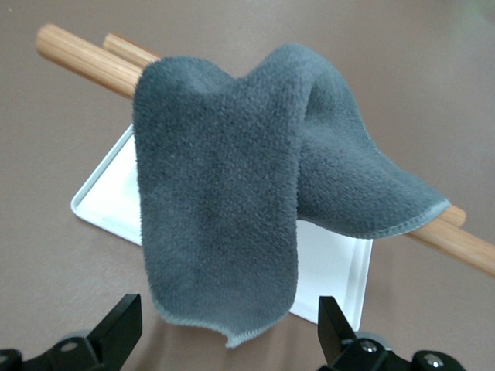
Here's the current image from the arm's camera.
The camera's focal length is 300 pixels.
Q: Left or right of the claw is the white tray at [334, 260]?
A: Right, judging by the image.
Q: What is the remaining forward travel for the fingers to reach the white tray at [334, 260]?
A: It's 0.092 m.
